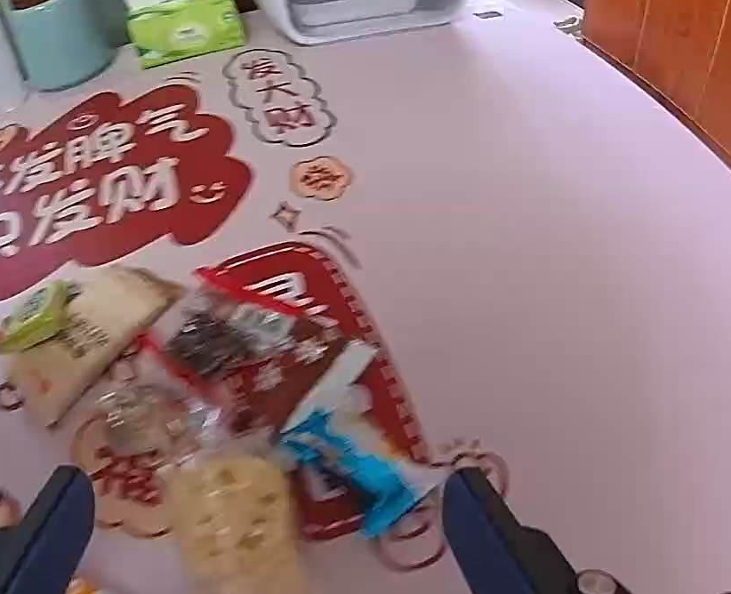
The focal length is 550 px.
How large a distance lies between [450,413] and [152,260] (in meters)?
0.238

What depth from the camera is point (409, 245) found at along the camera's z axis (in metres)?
0.385

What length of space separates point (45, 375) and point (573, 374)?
33.2 cm

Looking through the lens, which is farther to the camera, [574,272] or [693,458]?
[574,272]

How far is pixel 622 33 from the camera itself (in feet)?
5.936

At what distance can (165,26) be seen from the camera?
544mm

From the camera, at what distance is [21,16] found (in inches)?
18.90

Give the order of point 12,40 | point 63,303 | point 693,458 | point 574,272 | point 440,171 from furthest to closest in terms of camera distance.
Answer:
point 12,40 → point 440,171 → point 574,272 → point 63,303 → point 693,458

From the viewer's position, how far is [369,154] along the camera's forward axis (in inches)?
17.82

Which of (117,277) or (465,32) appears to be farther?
(465,32)

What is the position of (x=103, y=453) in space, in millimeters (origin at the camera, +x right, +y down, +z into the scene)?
(-151, 92, 282)

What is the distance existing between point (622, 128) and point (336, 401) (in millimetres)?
410

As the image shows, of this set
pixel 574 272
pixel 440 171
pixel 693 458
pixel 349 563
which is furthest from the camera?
pixel 440 171

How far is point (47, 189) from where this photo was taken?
0.438 metres

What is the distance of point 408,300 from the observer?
13.97 inches

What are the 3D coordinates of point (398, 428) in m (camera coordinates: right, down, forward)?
(0.020, 0.073, 0.298)

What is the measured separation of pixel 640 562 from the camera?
246mm

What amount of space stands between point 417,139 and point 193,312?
9.98 inches

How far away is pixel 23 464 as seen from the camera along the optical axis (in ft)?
0.895

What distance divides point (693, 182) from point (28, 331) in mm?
564

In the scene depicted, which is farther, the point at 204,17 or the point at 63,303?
the point at 204,17

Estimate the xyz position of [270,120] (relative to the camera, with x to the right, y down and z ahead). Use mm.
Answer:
(-85, -167, 490)

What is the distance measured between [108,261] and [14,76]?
0.383m
